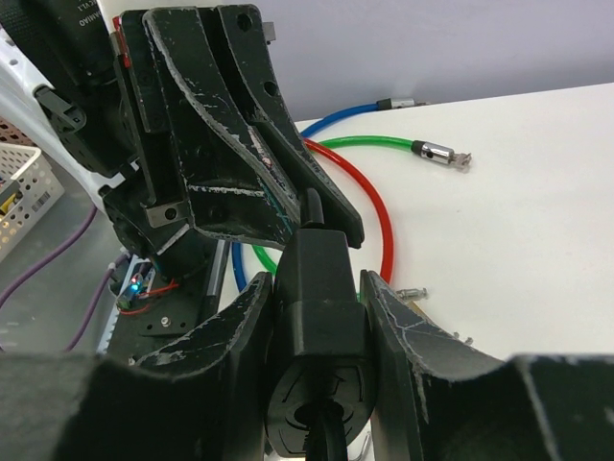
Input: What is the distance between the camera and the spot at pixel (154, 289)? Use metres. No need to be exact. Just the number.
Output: 0.50
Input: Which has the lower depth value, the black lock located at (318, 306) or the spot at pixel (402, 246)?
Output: black lock located at (318, 306)
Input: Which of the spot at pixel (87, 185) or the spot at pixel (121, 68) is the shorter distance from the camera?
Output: spot at pixel (121, 68)
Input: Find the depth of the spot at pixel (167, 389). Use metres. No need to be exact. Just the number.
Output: 0.05
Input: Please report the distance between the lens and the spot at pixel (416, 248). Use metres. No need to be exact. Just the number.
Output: 0.48
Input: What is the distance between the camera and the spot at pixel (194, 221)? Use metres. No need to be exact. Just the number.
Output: 0.20
